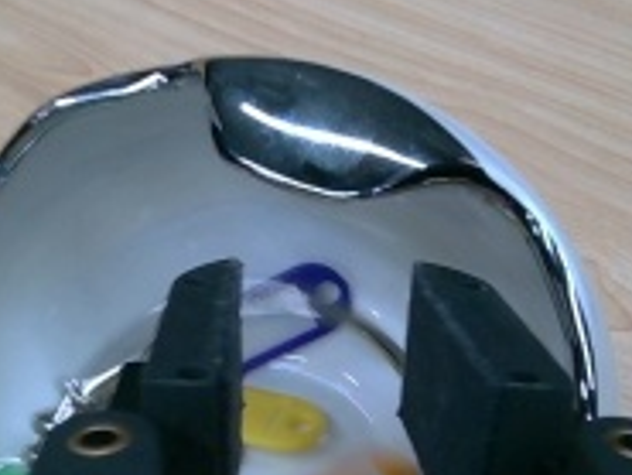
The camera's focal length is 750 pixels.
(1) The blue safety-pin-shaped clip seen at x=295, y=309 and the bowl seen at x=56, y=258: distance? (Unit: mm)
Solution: approx 62 mm
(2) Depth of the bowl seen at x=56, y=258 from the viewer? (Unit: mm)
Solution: The bowl seen at x=56, y=258 sits about 170 mm away.
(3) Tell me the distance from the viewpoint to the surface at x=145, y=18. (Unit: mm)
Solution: 331 mm or so.
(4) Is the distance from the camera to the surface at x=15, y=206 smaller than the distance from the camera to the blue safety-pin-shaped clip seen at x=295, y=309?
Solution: Yep
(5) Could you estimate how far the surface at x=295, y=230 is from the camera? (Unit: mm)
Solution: It's 189 mm away.
